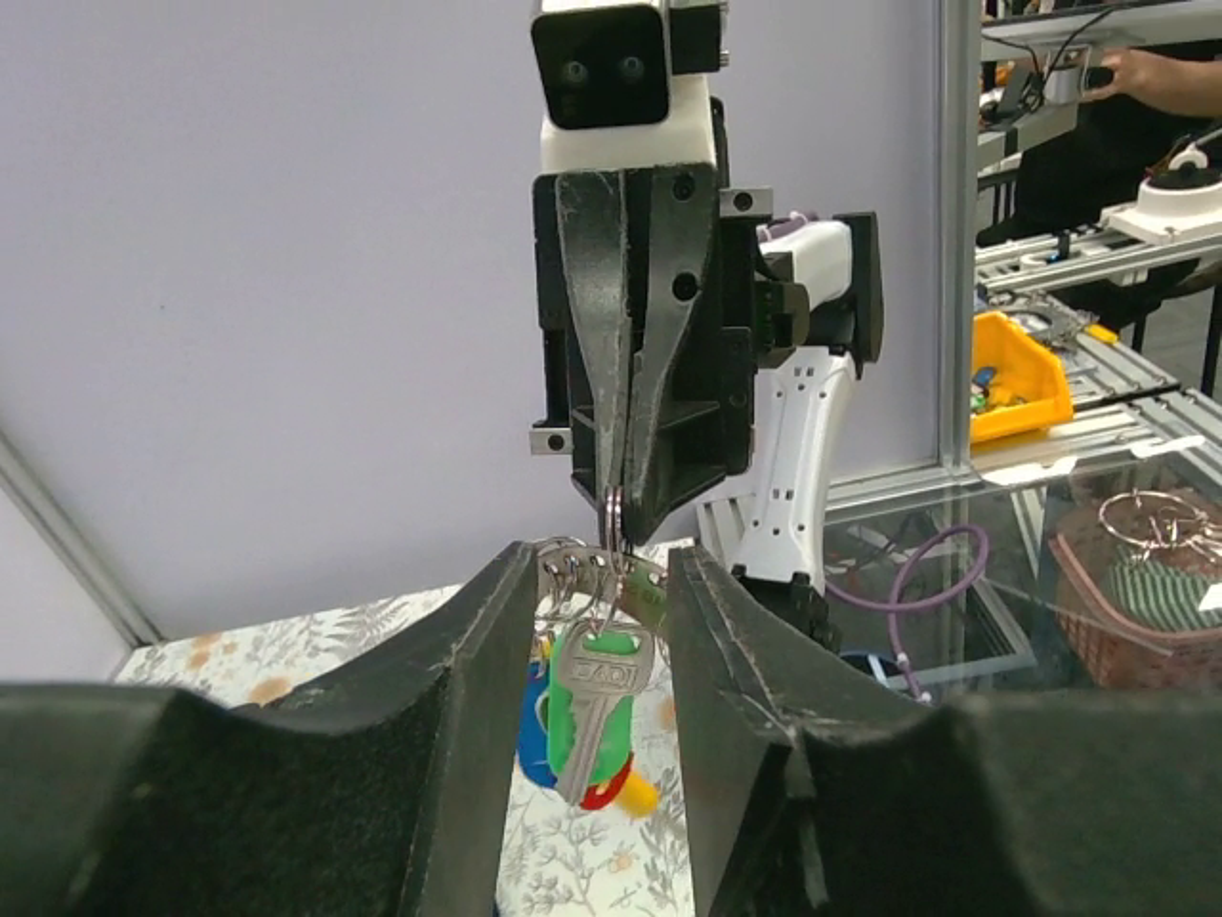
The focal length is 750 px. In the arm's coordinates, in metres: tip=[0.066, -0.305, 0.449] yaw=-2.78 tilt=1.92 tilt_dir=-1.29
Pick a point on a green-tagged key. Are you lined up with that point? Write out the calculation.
Green-tagged key: pixel (600, 669)
Going straight down, the gripper lands at: (627, 664)
Offset right in the picture ≈ -0.006 m
Offset up in the picture ≈ 0.001 m
Picture right, in the arm's axes = (cos(yaw), sin(yaw)) = (cos(-2.78), sin(-2.78)) = (-0.935, -0.354)
Picture up, in the arm's axes = (-sin(yaw), cos(yaw)) = (0.354, -0.935)
Move = offset right * picture right + offset up * picture up = -0.006 * (-0.935, -0.354) + 0.001 * (0.354, -0.935) = (0.006, 0.001) m
Goal = tip + move = (0.066, -0.305) + (0.006, 0.001) = (0.072, -0.304) m
Length of the move = sqrt(0.006^2 + 0.001^2) = 0.006 m
Lined up (within 0.02 m)? 0.006 < 0.02, so yes
